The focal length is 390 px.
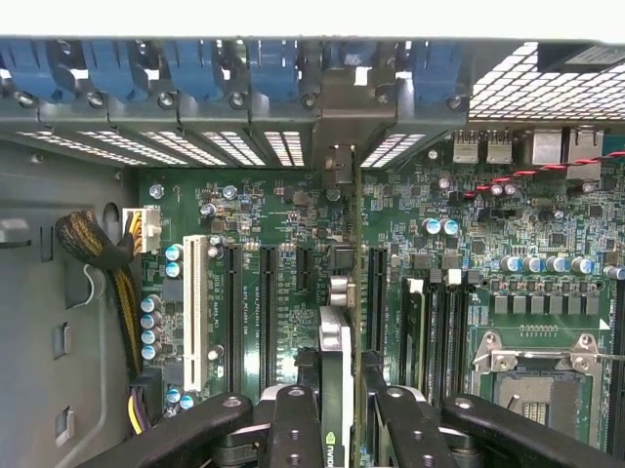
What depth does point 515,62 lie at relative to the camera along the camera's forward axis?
0.116 meters

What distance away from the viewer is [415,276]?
0.220 m

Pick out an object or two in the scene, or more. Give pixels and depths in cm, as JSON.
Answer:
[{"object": "gpu", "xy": [334, 391], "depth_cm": 12.4}, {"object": "green motherboard", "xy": [468, 223], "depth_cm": 21.9}, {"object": "blue clips", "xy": [274, 68], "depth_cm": 9.6}]

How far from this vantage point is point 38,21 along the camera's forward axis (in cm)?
6.7

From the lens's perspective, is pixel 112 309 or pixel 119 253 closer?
pixel 119 253

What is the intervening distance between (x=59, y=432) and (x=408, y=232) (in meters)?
0.195

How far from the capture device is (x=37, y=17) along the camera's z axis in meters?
0.067

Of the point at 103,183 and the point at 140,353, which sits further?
the point at 140,353

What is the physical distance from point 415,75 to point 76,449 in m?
0.210

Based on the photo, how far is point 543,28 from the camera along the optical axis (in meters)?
0.066

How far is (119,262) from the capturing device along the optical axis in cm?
16.7

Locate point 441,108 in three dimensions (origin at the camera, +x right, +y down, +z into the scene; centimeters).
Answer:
(3.7, -3.7, 10.9)

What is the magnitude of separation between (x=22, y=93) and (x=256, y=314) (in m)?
0.151

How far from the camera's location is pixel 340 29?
66 mm

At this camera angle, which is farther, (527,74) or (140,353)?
(140,353)

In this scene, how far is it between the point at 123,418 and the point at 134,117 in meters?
0.181

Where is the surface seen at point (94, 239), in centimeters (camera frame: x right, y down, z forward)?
(-8.8, 0.0, 15.4)

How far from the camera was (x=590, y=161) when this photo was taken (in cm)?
15.9
